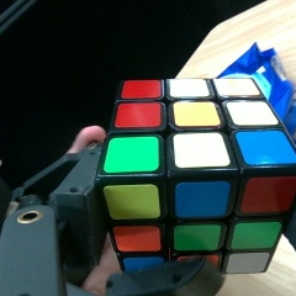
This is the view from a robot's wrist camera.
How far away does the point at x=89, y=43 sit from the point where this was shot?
112.5 cm.
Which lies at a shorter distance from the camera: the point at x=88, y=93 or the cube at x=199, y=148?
The cube at x=199, y=148.
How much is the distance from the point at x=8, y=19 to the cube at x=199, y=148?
114.8 cm.
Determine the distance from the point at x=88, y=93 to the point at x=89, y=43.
20.3 cm.
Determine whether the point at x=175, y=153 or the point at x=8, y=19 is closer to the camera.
The point at x=175, y=153.
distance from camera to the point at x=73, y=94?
110.9 cm.
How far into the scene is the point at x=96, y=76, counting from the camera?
114.4 cm.
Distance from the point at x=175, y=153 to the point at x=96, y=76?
113.4 cm.
